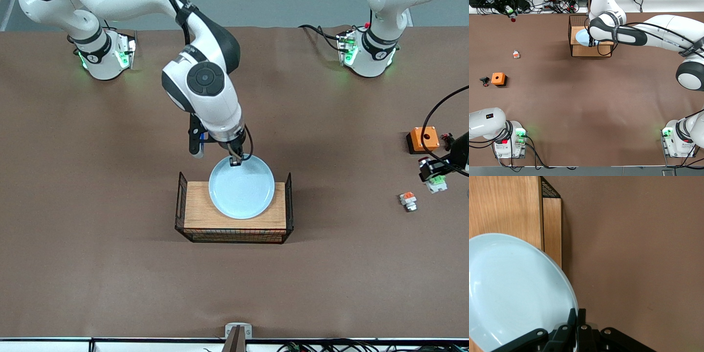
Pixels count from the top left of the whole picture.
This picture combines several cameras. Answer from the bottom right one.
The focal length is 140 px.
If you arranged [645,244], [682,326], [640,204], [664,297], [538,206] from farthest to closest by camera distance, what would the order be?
[682,326] > [664,297] > [645,244] > [640,204] > [538,206]

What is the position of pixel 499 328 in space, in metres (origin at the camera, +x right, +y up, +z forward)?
(-0.125, -0.091, 0.200)

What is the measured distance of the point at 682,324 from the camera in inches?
16.36

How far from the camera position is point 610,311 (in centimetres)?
40.1

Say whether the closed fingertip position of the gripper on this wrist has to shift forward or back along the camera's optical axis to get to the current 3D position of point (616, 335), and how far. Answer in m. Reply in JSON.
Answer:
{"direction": "back", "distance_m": 0.059}

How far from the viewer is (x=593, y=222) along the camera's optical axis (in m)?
0.332

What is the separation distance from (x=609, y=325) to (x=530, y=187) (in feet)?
1.274

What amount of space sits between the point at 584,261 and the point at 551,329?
0.204 m

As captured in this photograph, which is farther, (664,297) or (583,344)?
(664,297)

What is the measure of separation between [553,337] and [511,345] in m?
0.028

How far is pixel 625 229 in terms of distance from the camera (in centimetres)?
33.7

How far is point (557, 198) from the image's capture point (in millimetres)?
302

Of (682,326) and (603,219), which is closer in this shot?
(603,219)

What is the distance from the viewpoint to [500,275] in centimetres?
17.8

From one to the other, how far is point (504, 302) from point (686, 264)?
1.340ft

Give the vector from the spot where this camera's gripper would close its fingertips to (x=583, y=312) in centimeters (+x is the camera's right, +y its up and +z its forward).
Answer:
(0.7, 1.0, -1.5)

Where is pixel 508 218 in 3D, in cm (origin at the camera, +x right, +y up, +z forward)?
(-9.9, 5.9, 17.8)

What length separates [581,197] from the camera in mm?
318

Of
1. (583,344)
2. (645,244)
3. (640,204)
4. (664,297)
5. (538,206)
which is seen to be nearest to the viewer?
(583,344)

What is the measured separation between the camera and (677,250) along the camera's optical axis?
0.351 metres

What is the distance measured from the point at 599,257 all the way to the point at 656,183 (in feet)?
0.676

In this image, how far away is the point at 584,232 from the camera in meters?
0.339

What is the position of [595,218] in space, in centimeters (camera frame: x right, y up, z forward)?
(2.0, 10.6, 33.1)

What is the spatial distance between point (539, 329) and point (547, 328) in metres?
0.079

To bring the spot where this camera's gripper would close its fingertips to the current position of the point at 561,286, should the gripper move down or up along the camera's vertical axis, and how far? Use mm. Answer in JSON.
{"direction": "up", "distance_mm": 34}

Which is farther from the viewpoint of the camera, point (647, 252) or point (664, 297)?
point (664, 297)

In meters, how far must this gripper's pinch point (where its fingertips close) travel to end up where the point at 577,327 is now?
0.047
